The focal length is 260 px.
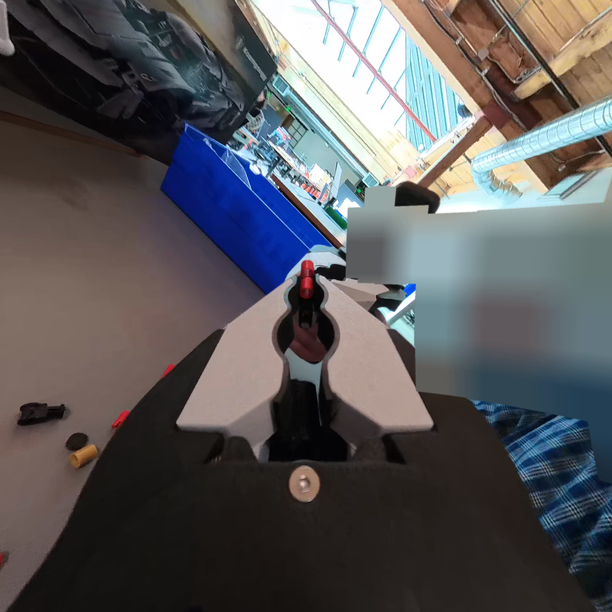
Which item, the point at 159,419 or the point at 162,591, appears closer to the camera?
the point at 162,591

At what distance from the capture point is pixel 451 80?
10.728 ft

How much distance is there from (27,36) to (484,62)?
4.61m

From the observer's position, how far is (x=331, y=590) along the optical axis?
0.04 meters

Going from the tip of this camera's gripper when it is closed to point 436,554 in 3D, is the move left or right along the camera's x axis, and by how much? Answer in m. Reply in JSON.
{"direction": "right", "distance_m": 0.021}

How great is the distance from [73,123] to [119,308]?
331 mm

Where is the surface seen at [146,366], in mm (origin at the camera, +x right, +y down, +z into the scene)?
(-117, 44, 188)

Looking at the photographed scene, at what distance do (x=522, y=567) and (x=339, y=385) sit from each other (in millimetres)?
45

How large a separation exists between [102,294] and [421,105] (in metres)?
5.96

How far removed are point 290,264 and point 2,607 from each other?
0.34 m

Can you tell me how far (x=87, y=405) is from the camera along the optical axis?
14.6 cm

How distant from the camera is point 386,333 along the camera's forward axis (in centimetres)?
9.2

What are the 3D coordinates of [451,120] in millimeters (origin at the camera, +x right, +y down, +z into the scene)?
(2313, -2952, 4082)

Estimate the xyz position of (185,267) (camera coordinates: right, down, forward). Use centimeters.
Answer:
(-14.4, -4.6, 30.5)

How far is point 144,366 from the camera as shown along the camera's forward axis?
0.610 feet

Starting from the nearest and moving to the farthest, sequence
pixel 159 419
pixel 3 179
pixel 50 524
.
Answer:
pixel 159 419 → pixel 50 524 → pixel 3 179

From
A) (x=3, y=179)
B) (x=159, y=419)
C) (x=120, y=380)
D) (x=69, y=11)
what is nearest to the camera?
(x=159, y=419)

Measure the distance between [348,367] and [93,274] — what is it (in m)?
0.23

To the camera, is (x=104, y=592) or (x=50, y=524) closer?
(x=104, y=592)

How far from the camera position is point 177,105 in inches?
16.49

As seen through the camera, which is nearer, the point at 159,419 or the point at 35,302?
the point at 159,419

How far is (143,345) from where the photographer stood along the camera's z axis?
0.20 meters

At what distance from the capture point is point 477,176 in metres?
3.85

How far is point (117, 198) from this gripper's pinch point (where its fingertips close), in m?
0.29

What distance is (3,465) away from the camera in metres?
0.11

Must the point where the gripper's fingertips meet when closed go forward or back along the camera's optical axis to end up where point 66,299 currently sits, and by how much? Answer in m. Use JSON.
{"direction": "forward", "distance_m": 0.028}

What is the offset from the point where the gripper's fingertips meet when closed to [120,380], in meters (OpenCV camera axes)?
(-0.122, 0.064, 0.017)
